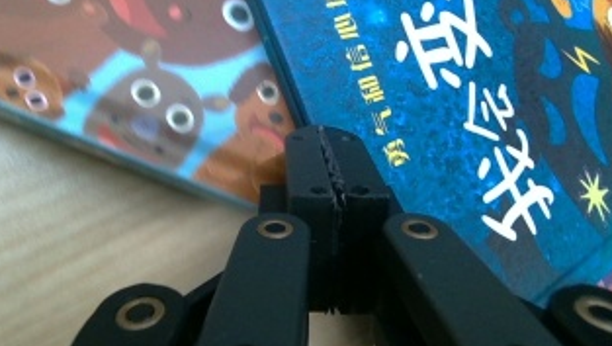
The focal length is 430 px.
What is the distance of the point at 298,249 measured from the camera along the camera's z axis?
6.8 centimetres

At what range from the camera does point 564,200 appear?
143mm

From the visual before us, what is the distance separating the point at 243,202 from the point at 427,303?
5.4 cm

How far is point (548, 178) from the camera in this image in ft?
0.461

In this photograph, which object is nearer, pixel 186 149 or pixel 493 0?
pixel 186 149

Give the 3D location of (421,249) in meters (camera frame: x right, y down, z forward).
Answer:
(0.018, 0.012, 0.070)

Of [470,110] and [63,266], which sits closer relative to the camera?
[63,266]

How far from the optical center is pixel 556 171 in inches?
5.66

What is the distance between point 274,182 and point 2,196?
6.5 centimetres

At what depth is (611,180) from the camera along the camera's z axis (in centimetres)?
16.4

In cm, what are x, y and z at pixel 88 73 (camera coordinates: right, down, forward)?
(-4.8, -2.2, 9.0)

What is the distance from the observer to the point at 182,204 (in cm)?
11.6

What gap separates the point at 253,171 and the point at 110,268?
0.144ft

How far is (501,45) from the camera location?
0.140 m

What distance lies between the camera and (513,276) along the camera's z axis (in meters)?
0.122

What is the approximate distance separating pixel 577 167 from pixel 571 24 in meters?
0.060

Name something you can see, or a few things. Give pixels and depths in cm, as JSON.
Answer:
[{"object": "book", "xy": [87, 47], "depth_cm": 9.0}]

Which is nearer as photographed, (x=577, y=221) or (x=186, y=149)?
(x=186, y=149)
